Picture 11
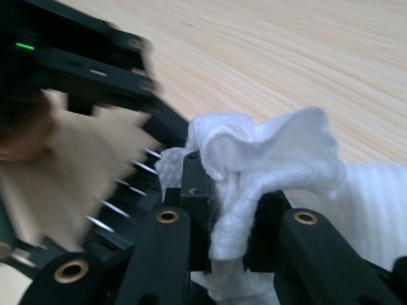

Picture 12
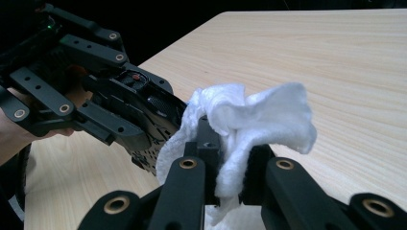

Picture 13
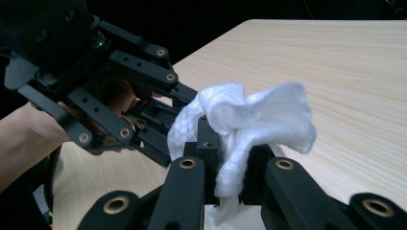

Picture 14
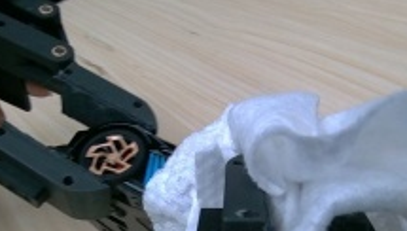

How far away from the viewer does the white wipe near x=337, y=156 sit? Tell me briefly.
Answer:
Somewhere near 8.2 cm.
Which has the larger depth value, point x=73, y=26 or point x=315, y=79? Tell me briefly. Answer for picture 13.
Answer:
Point x=315, y=79, by depth.
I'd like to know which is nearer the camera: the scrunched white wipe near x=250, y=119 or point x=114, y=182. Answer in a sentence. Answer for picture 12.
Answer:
It's the scrunched white wipe near x=250, y=119.
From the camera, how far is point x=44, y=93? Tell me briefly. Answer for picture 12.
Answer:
Looks like 11.8 cm.
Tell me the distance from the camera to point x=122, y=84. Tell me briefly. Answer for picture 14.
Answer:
33.9 cm.
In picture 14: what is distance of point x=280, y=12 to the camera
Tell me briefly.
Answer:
Close to 35.6 cm.
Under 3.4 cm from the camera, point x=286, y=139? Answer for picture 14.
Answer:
no
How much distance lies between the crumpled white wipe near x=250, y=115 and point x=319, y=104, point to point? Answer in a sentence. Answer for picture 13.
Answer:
I'd say 22.4 cm.
